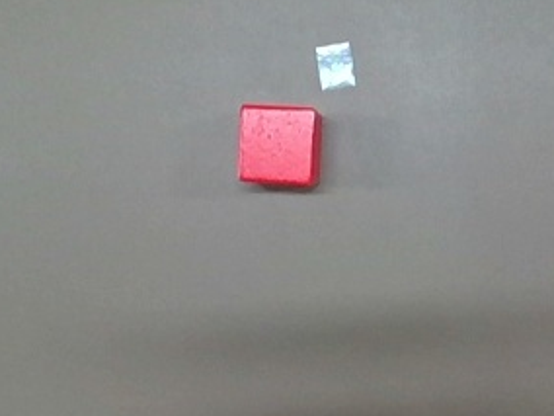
Calculate the distance from the spot at (65, 161) to the spot at (320, 336).
(1) 0.105 meters (2) 0.223 meters
(2)
So how far away from us is the spot at (73, 147) in this picture?
(1) 2.047 meters (2) 0.298 meters (3) 1.077 meters (4) 0.567 meters
(4)
Tell me how far into the scene the spot at (114, 98) sits, measured from the camera.
(1) 0.561 meters (2) 1.190 meters
(1)
If you measured straight from the spot at (73, 147) to the spot at (510, 276) with a ruler, what would you get?
(1) 0.326 meters (2) 0.592 meters
(1)
How far is the spot at (467, 12) away from the spot at (114, 98)?
(1) 0.514 meters (2) 0.254 meters
(2)
Say the depth of the spot at (65, 161).
(1) 0.360 meters (2) 0.568 meters
(2)
From the camera, how far is the spot at (320, 336)?
(1) 0.790 meters (2) 0.547 meters (3) 1.650 meters (4) 1.142 meters
(2)
